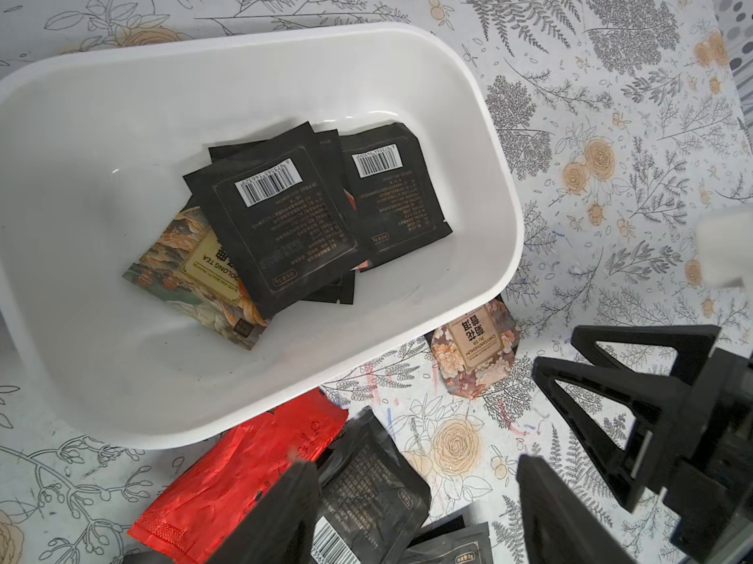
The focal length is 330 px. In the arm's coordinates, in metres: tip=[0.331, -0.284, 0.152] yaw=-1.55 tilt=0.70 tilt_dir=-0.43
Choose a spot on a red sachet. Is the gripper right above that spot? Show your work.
Red sachet: at (193, 517)
Going straight down, the gripper lands at: (340, 395)
Error right in the image ≈ -0.076 m
Error up in the image ≈ -0.046 m
Image right, in the arm's axes = (cos(yaw), sin(yaw)) = (cos(-1.55), sin(-1.55)) = (0.021, -1.000)
Image up, in the arm's axes = (-sin(yaw), cos(yaw)) = (1.000, 0.021)
Move = error right × image right + error up × image up = -0.076 × (0.021, -1.000) + (-0.046) × (1.000, 0.021) = (-0.048, 0.075) m
Target = tip + move = (0.331, -0.284) + (-0.048, 0.075) = (0.283, -0.209) m
Length of the move = √((-0.048)² + 0.075²) = 0.089 m
Lined up (within 0.02 m)? 0.089 ≥ 0.02, so no
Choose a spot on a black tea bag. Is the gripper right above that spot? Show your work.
Black tea bag: at (388, 177)
Going straight down, the gripper lands at: (340, 395)
Error right in the image ≈ 0.028 m
Error up in the image ≈ 0.142 m
Image right, in the arm's axes = (cos(yaw), sin(yaw)) = (cos(-1.55), sin(-1.55)) = (0.021, -1.000)
Image up, in the arm's axes = (-sin(yaw), cos(yaw)) = (1.000, 0.021)
Move = error right × image right + error up × image up = 0.028 × (0.021, -1.000) + 0.142 × (1.000, 0.021) = (0.143, -0.025) m
Target = tip + move = (0.331, -0.284) + (0.143, -0.025) = (0.474, -0.309) m
Length of the move = √(0.143² + (-0.025)²) = 0.145 m
Lined up (within 0.02 m)? 0.145 ≥ 0.02, so no
